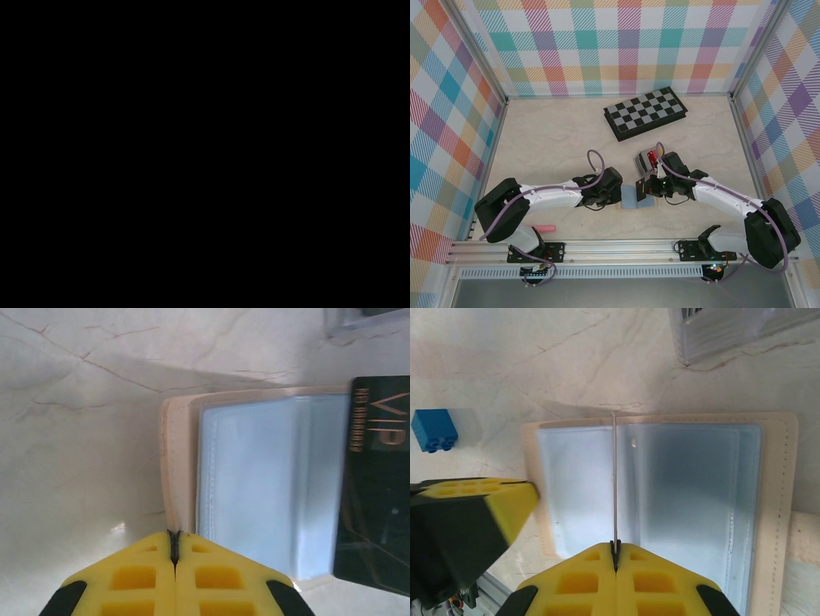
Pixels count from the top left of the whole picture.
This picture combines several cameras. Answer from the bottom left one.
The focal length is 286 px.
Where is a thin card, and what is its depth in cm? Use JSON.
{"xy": [374, 485], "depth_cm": 11.1}
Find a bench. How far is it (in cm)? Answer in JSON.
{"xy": [54, 412], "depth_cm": 9.6}
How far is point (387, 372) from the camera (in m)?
0.17
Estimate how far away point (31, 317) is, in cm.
8.8
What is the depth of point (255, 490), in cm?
13.2
